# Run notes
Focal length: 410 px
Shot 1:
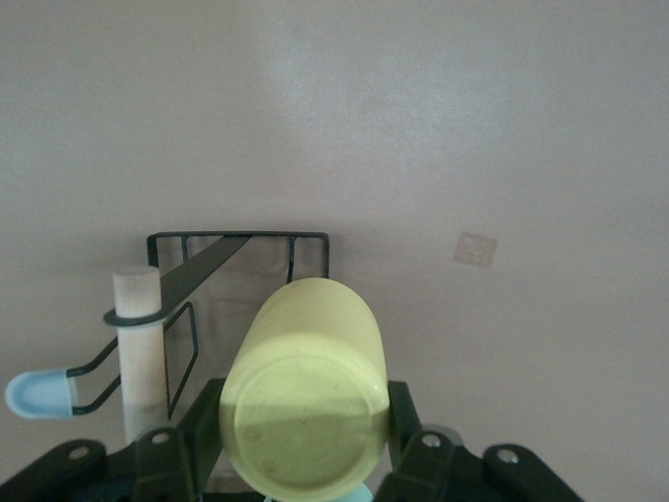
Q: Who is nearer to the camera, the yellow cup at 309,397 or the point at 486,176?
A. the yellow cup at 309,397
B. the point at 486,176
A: A. the yellow cup at 309,397
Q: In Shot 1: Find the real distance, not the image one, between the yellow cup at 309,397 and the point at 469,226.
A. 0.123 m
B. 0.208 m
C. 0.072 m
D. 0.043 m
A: B. 0.208 m
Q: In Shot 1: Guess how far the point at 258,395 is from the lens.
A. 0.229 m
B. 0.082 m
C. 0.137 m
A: C. 0.137 m
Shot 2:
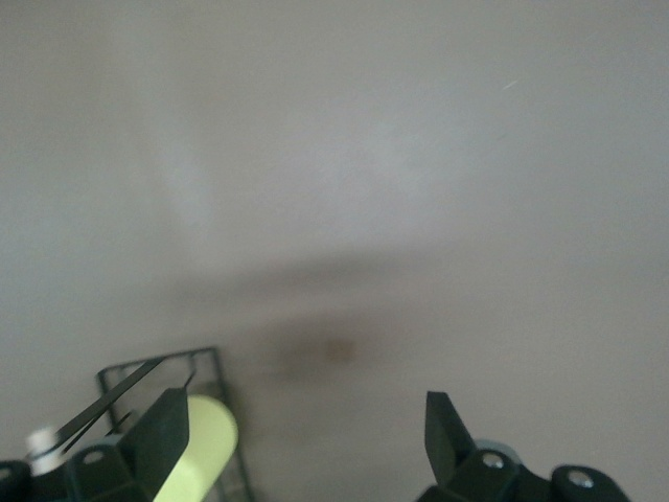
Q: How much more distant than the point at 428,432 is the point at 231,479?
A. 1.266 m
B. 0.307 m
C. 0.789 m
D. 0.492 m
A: B. 0.307 m
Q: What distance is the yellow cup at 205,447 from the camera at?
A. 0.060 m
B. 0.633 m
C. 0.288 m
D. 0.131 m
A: C. 0.288 m
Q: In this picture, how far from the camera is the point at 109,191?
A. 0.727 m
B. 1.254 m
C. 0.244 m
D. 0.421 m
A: D. 0.421 m
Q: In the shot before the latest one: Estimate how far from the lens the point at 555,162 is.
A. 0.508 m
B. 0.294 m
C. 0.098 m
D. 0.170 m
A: B. 0.294 m
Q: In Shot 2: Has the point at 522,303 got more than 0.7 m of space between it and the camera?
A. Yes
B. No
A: B. No
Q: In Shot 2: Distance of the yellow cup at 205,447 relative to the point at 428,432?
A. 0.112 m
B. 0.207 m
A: B. 0.207 m
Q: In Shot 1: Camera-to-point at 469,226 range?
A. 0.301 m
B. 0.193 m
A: A. 0.301 m
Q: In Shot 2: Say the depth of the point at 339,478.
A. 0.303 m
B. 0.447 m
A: B. 0.447 m
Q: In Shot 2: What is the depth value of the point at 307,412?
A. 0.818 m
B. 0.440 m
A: B. 0.440 m
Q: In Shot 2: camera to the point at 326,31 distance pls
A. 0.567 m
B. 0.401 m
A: B. 0.401 m
